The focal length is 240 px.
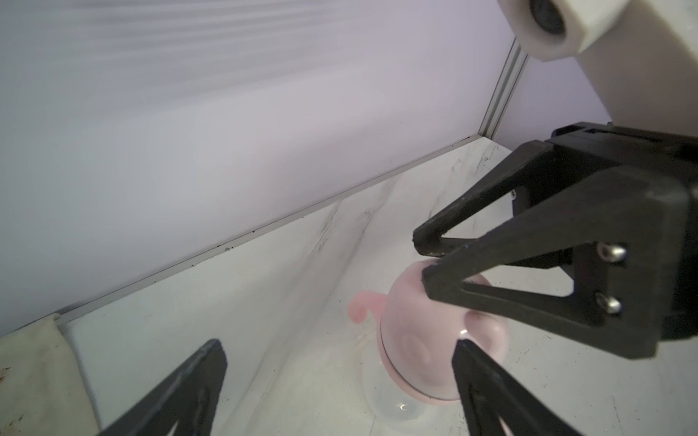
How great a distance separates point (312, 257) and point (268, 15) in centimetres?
28.0

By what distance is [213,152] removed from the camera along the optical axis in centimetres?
31.4

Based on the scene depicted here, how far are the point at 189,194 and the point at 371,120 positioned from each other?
300 mm

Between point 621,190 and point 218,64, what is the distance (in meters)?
0.326

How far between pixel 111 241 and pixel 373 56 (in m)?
0.420

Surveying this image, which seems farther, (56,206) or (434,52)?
(434,52)

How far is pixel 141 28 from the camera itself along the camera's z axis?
0.723 feet

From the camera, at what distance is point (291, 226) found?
15.89 inches

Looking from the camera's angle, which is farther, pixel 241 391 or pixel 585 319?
pixel 241 391

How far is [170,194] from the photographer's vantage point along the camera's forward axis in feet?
1.028

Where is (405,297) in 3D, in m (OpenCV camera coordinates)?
(0.034, 0.042, 0.135)

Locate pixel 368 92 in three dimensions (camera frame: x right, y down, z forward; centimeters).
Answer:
(4.1, -18.1, 38.9)

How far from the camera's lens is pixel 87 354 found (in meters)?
0.274

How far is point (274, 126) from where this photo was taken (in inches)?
13.30

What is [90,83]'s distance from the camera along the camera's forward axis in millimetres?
222

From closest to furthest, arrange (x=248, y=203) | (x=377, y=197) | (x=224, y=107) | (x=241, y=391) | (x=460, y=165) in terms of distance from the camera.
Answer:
(x=241, y=391) < (x=224, y=107) < (x=248, y=203) < (x=377, y=197) < (x=460, y=165)

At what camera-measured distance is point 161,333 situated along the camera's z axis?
0.290m

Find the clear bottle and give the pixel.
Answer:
[377, 398]
